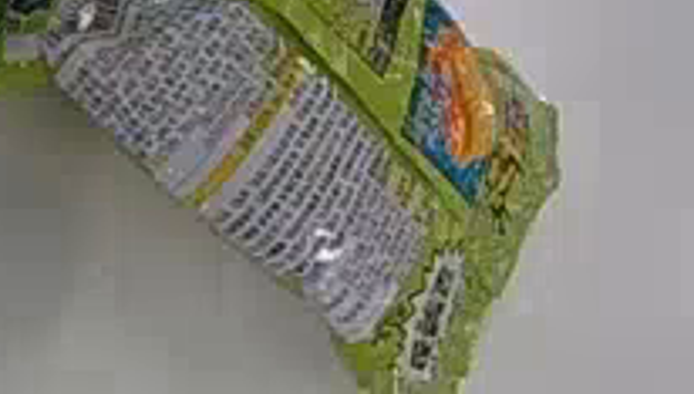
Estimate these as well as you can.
distance between the green bag at <247, 143> and point <658, 321> (centimeters)	25.8
the green bag at <247, 143> z distance from camera (centimeters)	21.8
point <658, 321> vs point <183, 230> closest	point <183, 230>
camera-to-point <281, 15> distance (centimeters)	22.5
